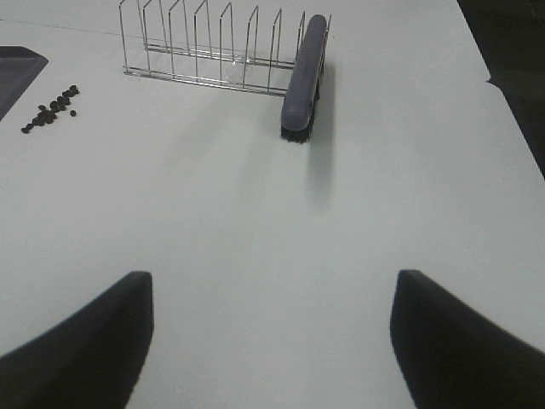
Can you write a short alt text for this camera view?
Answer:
A white tabletop with a wire rack, a dark brush and a scatter of small dark pieces, seen between two blurry dark gripper fingers.
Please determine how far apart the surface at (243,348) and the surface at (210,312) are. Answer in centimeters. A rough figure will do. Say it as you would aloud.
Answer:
four centimetres
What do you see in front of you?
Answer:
I see a white surface with a metal wire rack at the far side, a dark-backed brush next to it, a cluster of small dark pieces near part of a dark grey object on the left, and my two gripper fingers in the foreground.
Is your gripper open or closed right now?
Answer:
My gripper is open.
